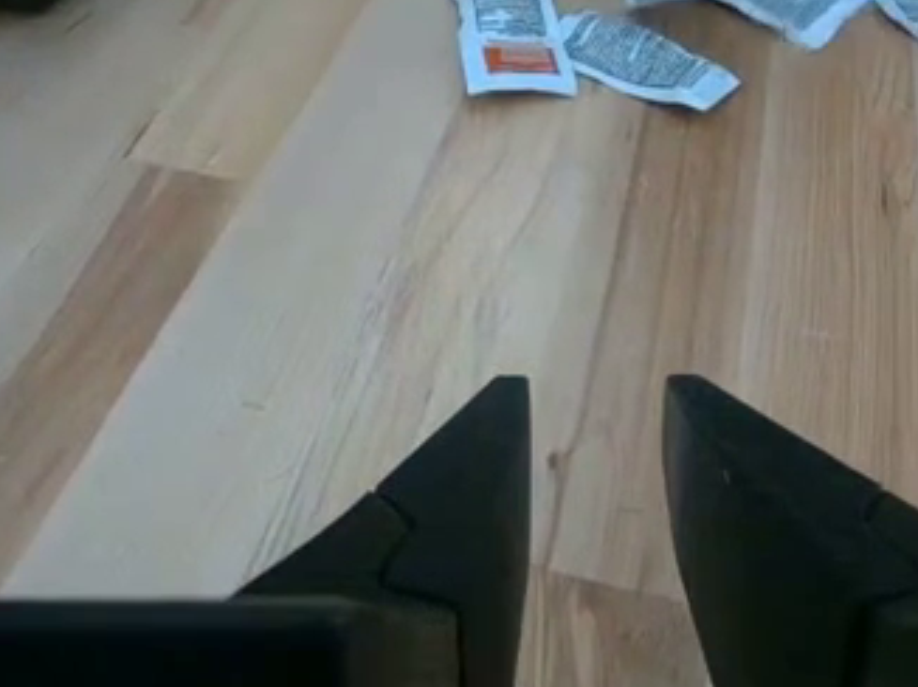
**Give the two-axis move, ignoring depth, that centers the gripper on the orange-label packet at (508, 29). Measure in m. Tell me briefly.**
Adjust 0.014 m left and 0.027 m up.

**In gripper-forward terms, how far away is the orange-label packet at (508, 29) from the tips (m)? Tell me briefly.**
Around 0.204 m forward.

